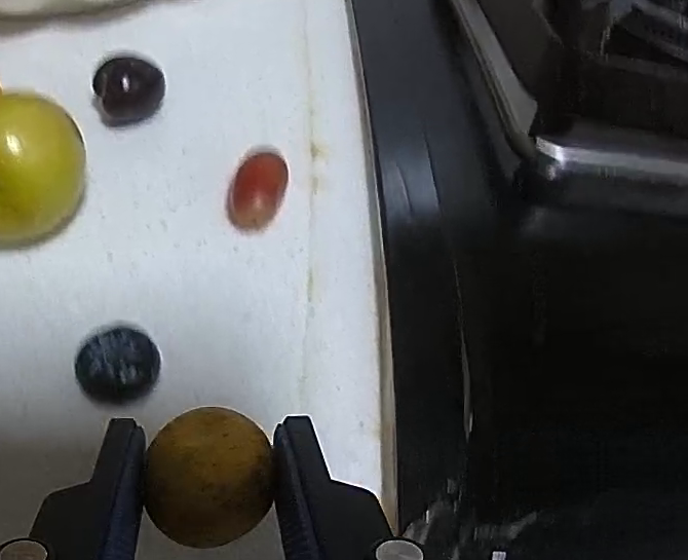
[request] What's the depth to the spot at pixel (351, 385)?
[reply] ~171 millimetres
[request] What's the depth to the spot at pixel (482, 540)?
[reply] ~139 millimetres
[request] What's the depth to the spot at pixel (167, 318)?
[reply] ~177 millimetres
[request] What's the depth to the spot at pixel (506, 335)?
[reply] ~179 millimetres
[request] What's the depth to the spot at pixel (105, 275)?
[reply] ~185 millimetres
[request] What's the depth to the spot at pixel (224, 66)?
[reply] ~262 millimetres
